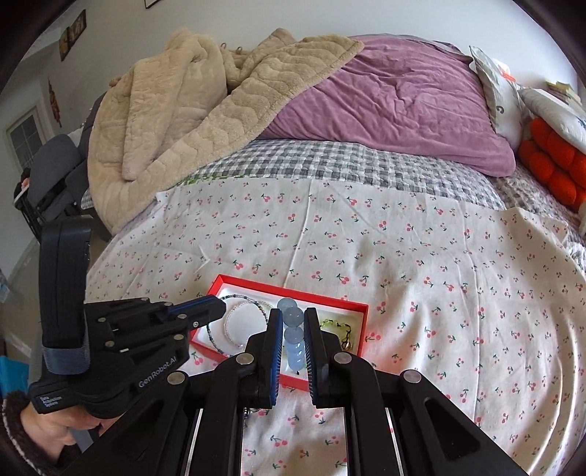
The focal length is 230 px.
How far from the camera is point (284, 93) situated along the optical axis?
49.0 centimetres

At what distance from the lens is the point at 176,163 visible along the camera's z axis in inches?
20.28

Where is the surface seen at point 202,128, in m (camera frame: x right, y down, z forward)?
(-0.268, -0.380, 0.545)

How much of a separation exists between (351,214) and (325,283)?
0.451 ft

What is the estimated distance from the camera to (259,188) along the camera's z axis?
0.41 metres

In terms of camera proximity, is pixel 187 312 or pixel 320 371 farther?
pixel 187 312

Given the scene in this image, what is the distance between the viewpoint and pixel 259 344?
0.09m

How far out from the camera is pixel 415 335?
22.6 centimetres

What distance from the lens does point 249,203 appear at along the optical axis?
1.348ft

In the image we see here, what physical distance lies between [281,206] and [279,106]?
328 mm

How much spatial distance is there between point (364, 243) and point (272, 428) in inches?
11.14

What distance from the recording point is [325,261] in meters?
0.32

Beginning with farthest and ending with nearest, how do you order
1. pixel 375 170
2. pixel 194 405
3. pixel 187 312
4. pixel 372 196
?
pixel 375 170 > pixel 372 196 > pixel 187 312 > pixel 194 405

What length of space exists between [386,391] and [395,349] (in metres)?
0.19

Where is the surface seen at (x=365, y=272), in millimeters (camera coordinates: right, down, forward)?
(98, 21, 299)

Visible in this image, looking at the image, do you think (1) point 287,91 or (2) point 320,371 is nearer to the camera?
(2) point 320,371

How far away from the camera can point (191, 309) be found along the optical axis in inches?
6.54

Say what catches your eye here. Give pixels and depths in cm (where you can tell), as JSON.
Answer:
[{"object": "purple pillow", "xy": [395, 106], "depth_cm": 45.5}, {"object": "pale blue bead bracelet", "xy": [293, 339]}, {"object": "red box", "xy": [293, 293]}, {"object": "beige blanket", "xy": [205, 121], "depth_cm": 54.8}]
